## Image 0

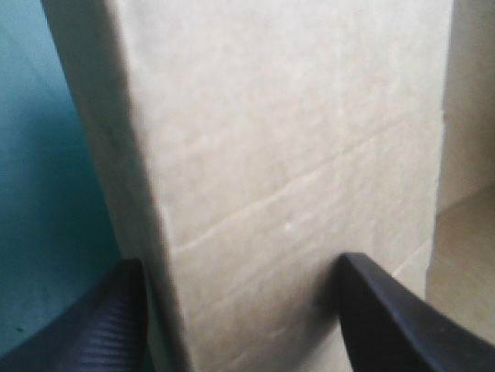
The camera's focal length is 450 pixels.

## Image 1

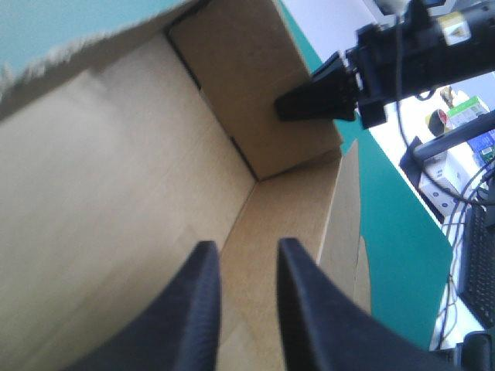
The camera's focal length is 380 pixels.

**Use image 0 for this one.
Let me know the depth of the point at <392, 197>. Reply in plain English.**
From where the picture was taken, the point at <392, 197> is about 5.4 in away.

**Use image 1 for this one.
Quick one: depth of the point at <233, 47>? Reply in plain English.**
Measured from the camera, the point at <233, 47> is 13.6 in away.

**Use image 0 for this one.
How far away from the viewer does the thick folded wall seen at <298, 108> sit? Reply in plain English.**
The thick folded wall seen at <298, 108> sits 3.9 in from the camera.

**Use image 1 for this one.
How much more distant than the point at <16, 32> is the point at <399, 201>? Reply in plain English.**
The extra depth of the point at <399, 201> over the point at <16, 32> is 13.3 in.

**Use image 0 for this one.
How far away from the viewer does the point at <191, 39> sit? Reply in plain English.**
The point at <191, 39> is at a depth of 3.0 in.

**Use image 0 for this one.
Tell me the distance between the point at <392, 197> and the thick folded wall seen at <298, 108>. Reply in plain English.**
The vector from the point at <392, 197> to the thick folded wall seen at <298, 108> has a length of 2.1 in.

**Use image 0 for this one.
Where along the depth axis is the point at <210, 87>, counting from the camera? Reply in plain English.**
The point at <210, 87> appears at a camera distance of 3.2 in.

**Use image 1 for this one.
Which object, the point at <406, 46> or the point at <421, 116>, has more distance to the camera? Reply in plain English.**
When the point at <406, 46> and the point at <421, 116> are compared by camera distance, the farther is the point at <421, 116>.

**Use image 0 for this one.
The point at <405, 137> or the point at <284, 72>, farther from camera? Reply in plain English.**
Measured from the camera, the farther of the point at <405, 137> and the point at <284, 72> is the point at <405, 137>.

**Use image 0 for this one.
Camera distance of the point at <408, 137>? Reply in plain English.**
The distance between the lens and the point at <408, 137> is 5.3 in.

